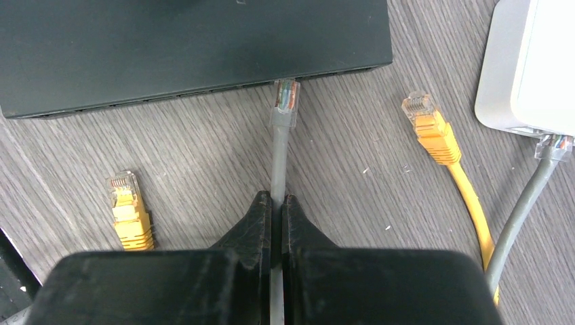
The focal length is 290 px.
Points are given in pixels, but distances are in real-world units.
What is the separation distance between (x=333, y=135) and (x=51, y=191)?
0.143 meters

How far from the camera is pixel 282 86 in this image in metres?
0.124

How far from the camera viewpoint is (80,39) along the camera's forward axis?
113 millimetres

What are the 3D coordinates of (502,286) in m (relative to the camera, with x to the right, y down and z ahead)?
(0.130, 0.072, 0.172)

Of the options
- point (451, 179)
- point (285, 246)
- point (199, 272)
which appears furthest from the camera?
point (451, 179)

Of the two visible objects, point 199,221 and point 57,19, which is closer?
point 57,19

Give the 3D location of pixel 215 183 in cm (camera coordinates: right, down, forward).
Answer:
(-3.4, 0.9, 14.9)

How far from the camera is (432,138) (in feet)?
0.445

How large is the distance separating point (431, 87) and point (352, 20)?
61 mm

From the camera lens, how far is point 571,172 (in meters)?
0.166

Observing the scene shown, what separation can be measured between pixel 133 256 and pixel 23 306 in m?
0.172

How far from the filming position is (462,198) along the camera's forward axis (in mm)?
162

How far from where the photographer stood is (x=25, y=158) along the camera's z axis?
0.139m

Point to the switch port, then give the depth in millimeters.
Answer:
(305,73), 121 millimeters

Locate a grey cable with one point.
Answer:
(278,160)

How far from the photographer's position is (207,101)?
0.143 m

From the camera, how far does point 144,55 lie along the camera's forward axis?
116 millimetres

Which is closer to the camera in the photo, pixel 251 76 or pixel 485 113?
pixel 251 76

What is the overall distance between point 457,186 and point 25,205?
22.3 centimetres
